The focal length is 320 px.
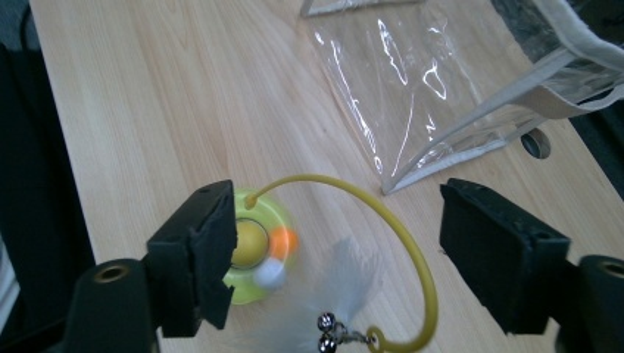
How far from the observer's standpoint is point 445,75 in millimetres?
423

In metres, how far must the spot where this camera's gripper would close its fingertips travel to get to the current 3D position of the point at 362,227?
0.217

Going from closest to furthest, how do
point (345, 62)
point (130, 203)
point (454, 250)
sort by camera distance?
point (454, 250) → point (130, 203) → point (345, 62)

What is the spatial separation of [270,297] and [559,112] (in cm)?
26.1

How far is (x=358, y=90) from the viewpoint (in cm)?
37.6

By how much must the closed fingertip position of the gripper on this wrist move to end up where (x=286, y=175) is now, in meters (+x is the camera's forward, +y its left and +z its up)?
(0.206, 0.033, 0.010)

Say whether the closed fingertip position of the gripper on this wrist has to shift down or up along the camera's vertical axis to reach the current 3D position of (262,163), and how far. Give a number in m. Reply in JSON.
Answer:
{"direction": "up", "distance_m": 0.021}

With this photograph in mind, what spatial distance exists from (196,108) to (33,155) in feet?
0.569

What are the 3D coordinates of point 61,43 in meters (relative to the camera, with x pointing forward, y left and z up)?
(0.304, 0.240, 0.129)

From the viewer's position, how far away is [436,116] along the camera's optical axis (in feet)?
1.295

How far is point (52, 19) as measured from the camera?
12.21 inches

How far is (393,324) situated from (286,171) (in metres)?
0.177

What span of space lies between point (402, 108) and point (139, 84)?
0.945 feet

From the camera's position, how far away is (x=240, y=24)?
36.5cm

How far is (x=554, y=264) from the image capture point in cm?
6.4

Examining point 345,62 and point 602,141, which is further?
point 602,141

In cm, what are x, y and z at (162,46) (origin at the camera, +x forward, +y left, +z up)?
(33.0, 15.4, 13.6)

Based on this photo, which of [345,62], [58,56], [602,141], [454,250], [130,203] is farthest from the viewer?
[602,141]

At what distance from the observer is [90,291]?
5.8cm

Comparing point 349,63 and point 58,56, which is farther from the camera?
point 349,63

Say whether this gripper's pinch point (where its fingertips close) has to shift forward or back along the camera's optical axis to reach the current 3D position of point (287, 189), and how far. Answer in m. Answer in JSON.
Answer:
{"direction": "forward", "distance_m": 0.201}

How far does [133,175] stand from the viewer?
28.0cm

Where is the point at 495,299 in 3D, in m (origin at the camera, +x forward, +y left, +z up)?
(0.075, -0.043, -0.029)

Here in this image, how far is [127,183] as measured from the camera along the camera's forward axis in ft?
0.908

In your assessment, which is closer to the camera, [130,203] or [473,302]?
[130,203]

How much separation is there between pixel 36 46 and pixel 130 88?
15.3 centimetres

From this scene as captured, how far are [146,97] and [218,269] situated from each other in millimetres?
281
